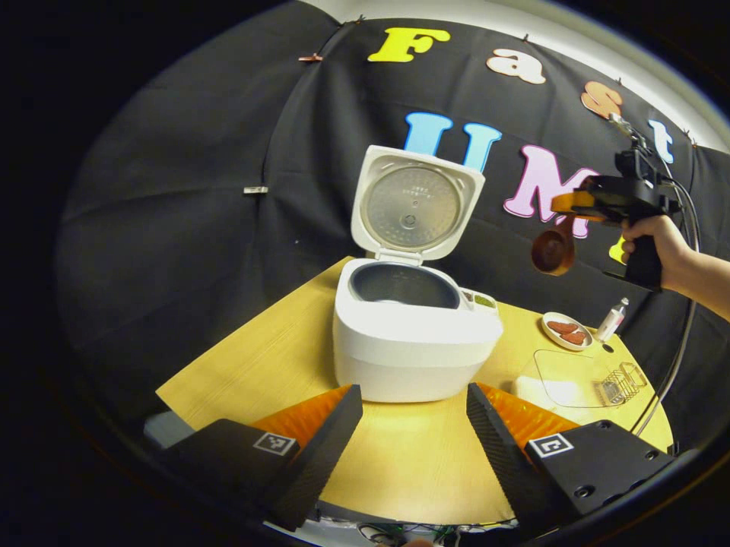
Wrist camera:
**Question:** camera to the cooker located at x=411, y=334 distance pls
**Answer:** about 0.257 m

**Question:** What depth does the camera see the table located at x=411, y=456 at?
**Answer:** about 0.249 m

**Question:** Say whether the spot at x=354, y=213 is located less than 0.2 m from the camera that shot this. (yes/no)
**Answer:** no

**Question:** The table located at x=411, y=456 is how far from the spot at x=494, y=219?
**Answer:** about 0.800 m

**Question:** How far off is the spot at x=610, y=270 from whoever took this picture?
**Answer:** about 0.582 m

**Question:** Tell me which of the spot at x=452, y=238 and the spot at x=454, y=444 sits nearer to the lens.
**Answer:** the spot at x=454, y=444

